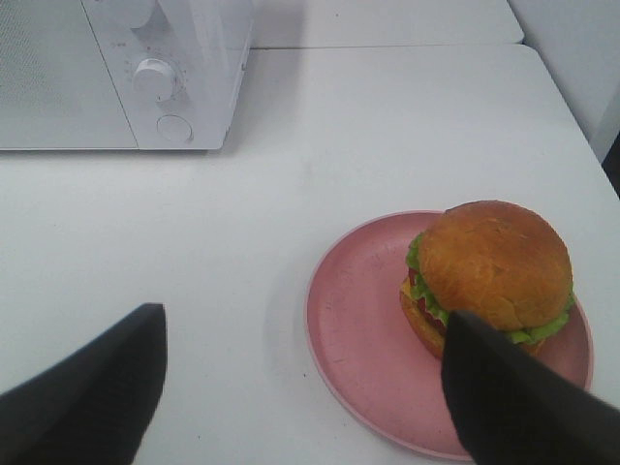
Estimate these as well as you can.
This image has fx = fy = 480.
1. Quick one: depth of the burger near x=493, y=266 (metres)? Digits only.
0.303
2. what is the distance from camera to the spot at x=163, y=193 minus the distance to the spot at x=420, y=315
(Unit: metres) Digits only.
0.169
3. Is the round pink plate near x=363, y=330 nearer than 0.2 metres to the camera or not?
No
4. Between the round pink plate near x=363, y=330 and the burger near x=493, y=266, what's the distance (metres)? Digits only.
0.126
5. Tell me the distance from the camera to the spot at x=170, y=192. (Unit: metres) Digits only.
0.524
6. How long would a straight line from the spot at x=143, y=358 to the spot at x=170, y=192 be (metres)? Digits only.
0.446
7. Now find how far the spot at x=326, y=51 is from the spot at x=427, y=20. (Unit: metres) Digits only.
0.160
8. Are the camera and the spot at x=326, y=51 separated by more than 0.88 metres?
No
